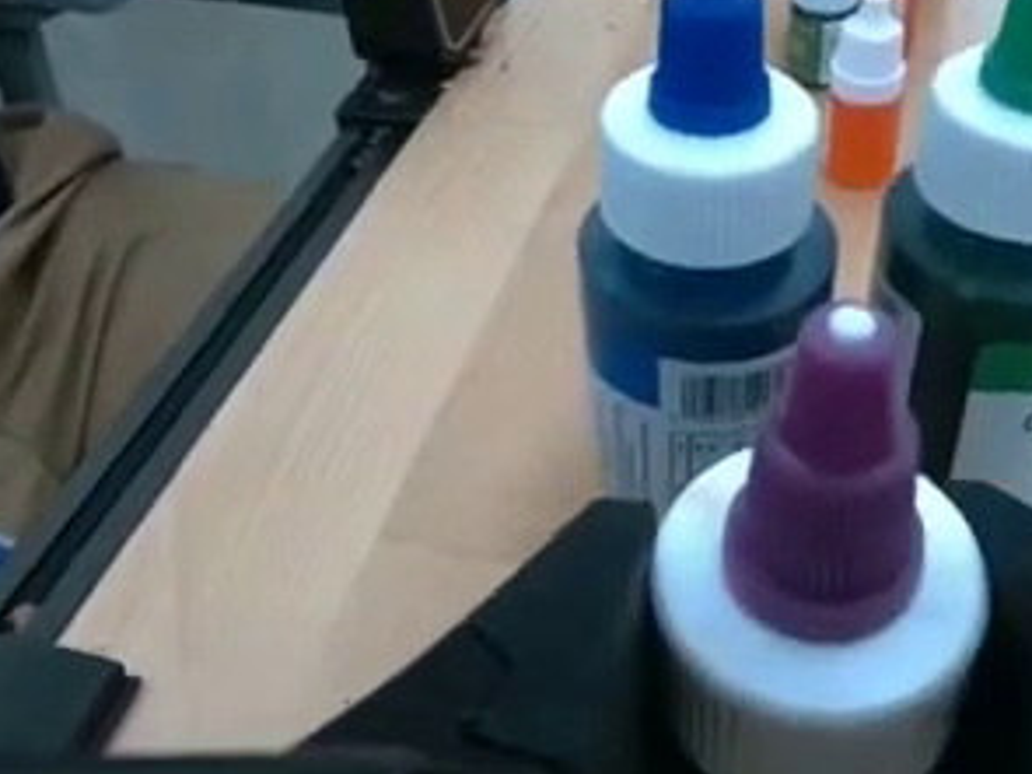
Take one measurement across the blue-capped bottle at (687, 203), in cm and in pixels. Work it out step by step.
Physical size ≈ 2.8 cm
Endpoints: (589, 211), (813, 195)
Size in pixels = √((813 - 589)² + (211 - 195)²) = 225 px
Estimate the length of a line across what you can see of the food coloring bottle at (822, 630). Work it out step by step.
Physical size ≈ 2.4 cm
Endpoints: (659, 623), (981, 638)
Size in pixels = √((981 - 659)² + (638 - 623)²) = 322 px
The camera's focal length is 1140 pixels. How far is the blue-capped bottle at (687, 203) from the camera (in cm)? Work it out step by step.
Distance = focal length × physical size / size in pixels = 1140 × 2.8 / 225 = 14.2 cm
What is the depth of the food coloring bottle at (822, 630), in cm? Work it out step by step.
Distance = focal length × physical size / size in pixels = 1140 × 2.4 / 322 = 8.5 cm
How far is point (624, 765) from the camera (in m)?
0.078
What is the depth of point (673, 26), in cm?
12.9
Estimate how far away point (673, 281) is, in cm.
14.1
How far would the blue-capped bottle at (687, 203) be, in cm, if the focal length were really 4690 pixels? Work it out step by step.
Distance = focal length × physical size / size in pixels = 4690 × 2.8 / 225 = 58.4 cm
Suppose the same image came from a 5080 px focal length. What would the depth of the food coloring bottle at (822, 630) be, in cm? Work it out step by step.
Distance = focal length × physical size / size in pixels = 5080 × 2.4 / 322 = 37.9 cm
